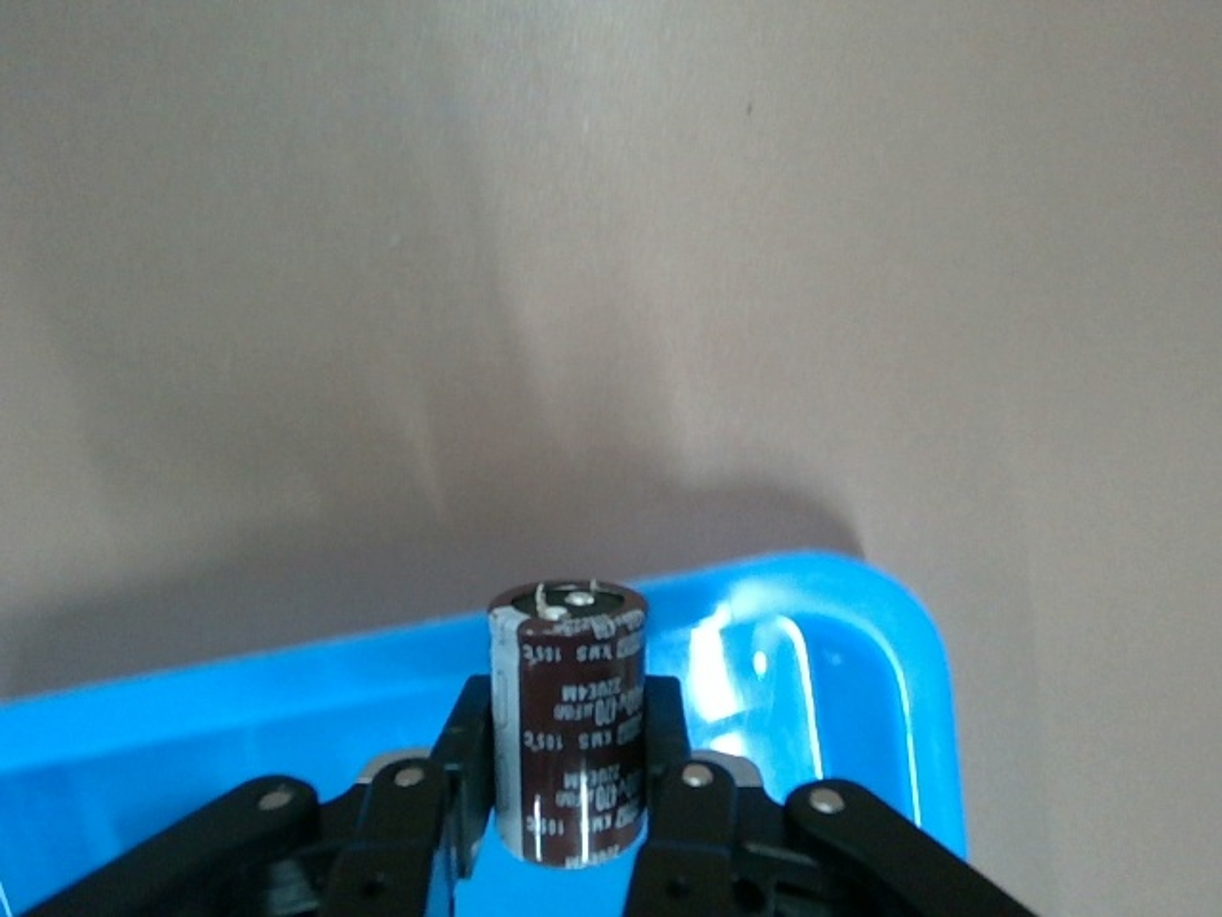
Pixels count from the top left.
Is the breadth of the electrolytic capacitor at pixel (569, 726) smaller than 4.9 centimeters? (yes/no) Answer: yes
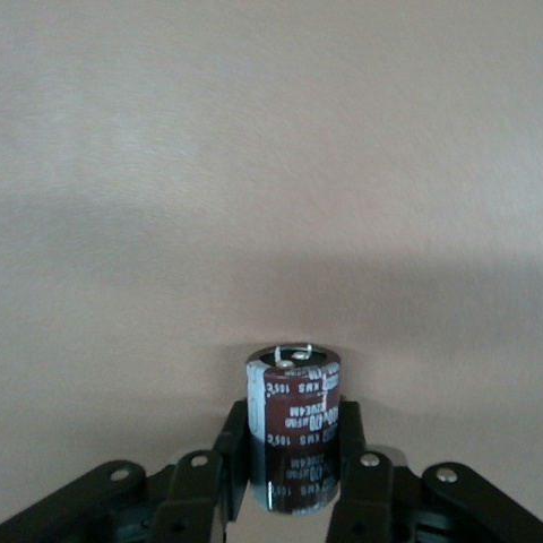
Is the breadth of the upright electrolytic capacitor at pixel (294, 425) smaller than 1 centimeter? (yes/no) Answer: no
